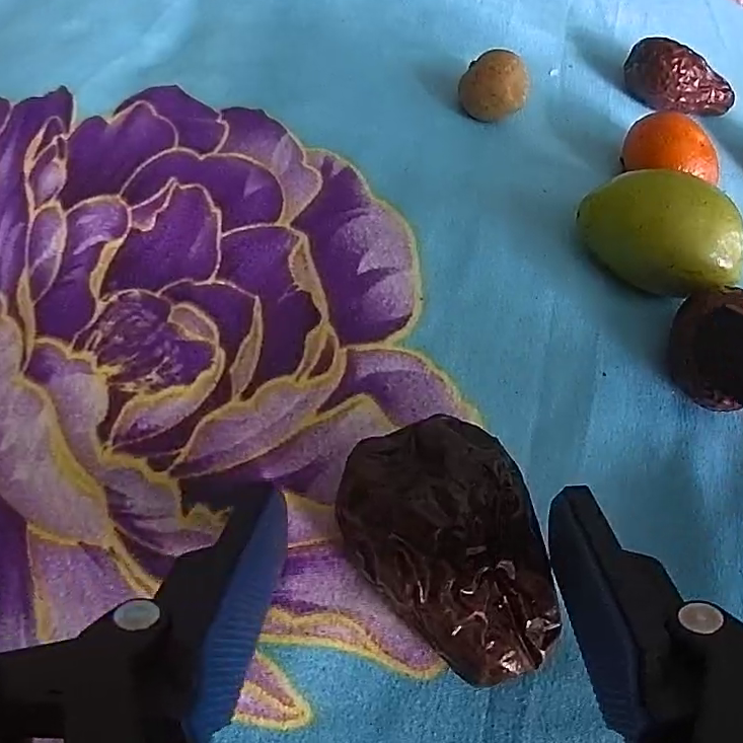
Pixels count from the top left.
hey which is further back, the wrinkled dark date or the blue floral cloth
Answer: the blue floral cloth
For my lab report, what is the width of the wrinkled dark date?
Answer: 34 millimeters
